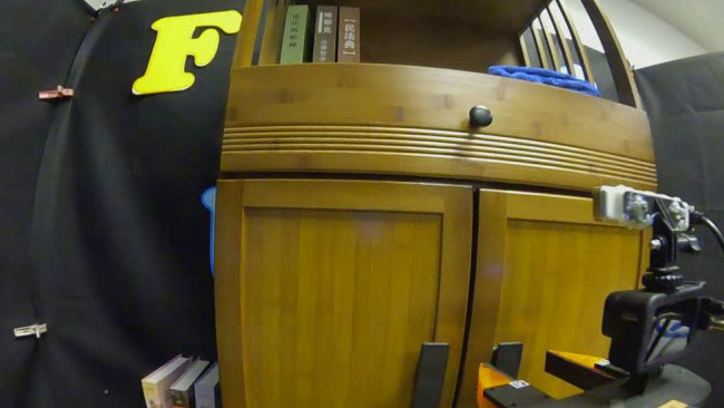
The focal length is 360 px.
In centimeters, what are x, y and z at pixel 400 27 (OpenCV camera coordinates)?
(10.7, -52.4, 81.9)

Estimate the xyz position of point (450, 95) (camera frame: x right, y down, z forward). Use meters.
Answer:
(0.104, -0.146, 0.393)

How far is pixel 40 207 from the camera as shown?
66.5 cm

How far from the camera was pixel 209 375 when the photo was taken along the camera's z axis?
1.748 ft

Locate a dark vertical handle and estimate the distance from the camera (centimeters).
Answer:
(428, 377), 32.9 centimeters

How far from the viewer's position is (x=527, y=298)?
14.70 inches

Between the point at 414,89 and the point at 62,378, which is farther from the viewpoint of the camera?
the point at 62,378

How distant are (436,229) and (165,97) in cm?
81.5

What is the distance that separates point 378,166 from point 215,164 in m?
0.571

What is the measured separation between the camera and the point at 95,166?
0.753m

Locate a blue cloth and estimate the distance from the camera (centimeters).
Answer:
[544,76], 48.7 centimeters

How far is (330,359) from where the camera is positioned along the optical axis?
1.203 feet

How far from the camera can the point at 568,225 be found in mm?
381

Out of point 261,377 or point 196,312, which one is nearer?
point 261,377

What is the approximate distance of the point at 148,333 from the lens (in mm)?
759

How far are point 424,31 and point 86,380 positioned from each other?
1.464m

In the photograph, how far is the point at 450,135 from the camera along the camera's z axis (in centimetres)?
38.6

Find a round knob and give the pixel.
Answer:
(480, 116)

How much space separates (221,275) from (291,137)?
0.191 metres

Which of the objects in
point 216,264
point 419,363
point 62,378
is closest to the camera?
point 419,363
